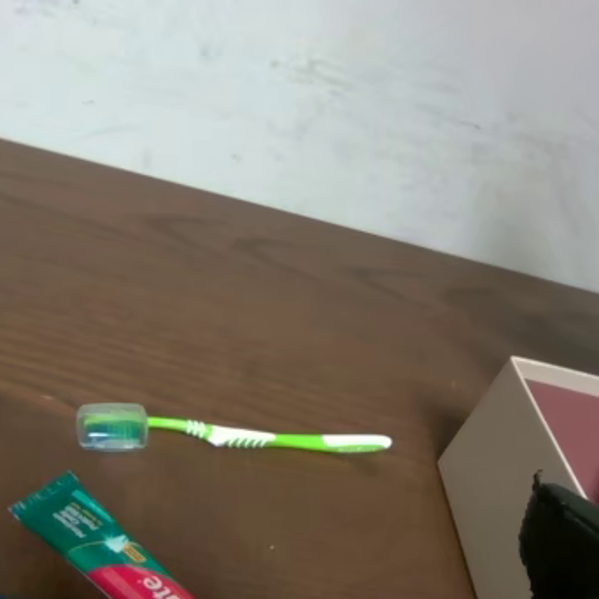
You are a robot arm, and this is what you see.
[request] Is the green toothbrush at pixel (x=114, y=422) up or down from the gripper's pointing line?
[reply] To aim directly at the green toothbrush at pixel (x=114, y=422), the end effector must shift, in its own frame, down.
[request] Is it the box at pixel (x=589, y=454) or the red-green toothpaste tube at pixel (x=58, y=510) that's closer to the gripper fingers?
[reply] Nearer: the red-green toothpaste tube
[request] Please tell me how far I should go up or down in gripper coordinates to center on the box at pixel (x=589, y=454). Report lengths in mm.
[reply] For the arm to point straight at the box at pixel (x=589, y=454), its up/down shift in the tool frame is 157 mm down.
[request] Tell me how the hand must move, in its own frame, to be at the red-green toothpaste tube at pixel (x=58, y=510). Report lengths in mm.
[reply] Shift 83 mm to the left, 120 mm down and 122 mm forward.
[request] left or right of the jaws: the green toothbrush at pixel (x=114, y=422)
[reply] The answer is left.
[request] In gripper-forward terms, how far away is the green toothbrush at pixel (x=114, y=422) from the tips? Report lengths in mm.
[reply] 180 mm from the fingertips.
